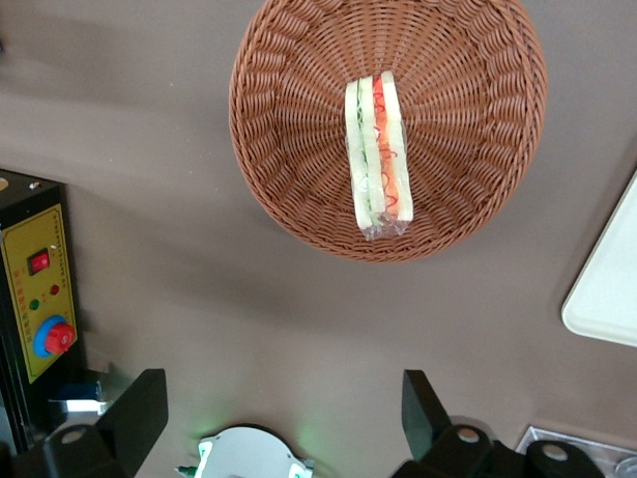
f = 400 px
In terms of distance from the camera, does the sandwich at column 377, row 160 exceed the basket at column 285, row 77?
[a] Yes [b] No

[b]

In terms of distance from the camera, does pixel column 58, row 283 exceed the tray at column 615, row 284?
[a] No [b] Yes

[b]

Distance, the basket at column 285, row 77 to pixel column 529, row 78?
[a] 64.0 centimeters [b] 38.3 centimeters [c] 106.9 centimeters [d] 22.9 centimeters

[d]

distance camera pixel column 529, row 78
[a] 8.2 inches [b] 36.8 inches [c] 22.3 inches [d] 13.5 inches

[d]

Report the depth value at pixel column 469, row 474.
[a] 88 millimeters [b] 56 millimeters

[a]

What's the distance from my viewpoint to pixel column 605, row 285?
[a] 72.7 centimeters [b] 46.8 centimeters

[b]

